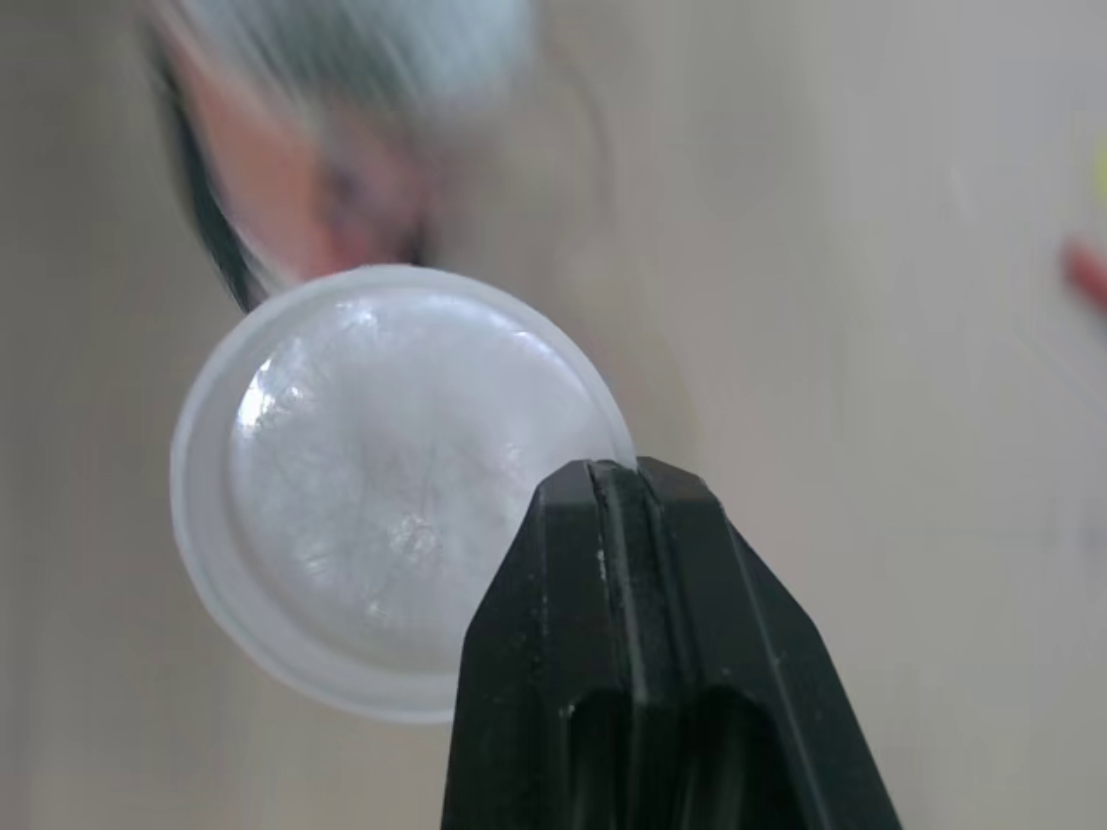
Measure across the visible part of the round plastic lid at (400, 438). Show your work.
True size ≈ 7.4 cm
Edges: (247, 651), (505, 294)
Size in pixels = sqrt((505 - 247)^2 + (651 - 294)^2) = 440 px
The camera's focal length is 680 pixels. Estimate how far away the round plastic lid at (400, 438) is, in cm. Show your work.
Depth = focal length * true size / size in pixels = 680 * 7.4 / 440 = 11.4 cm
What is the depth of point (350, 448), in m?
0.116
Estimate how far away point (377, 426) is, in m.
0.116
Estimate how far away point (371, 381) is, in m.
0.115
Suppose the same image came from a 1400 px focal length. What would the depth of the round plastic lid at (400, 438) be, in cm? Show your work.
Depth = focal length * true size / size in pixels = 1400 * 7.4 / 440 = 23.5 cm
